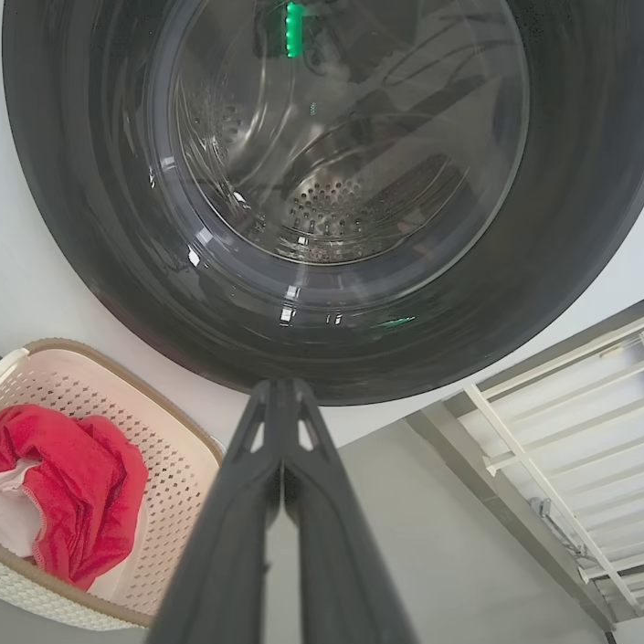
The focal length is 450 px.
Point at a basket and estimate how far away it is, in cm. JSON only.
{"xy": [55, 375], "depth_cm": 50.9}
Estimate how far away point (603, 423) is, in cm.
176.5
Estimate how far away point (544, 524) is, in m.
2.161
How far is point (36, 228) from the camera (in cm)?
43.2
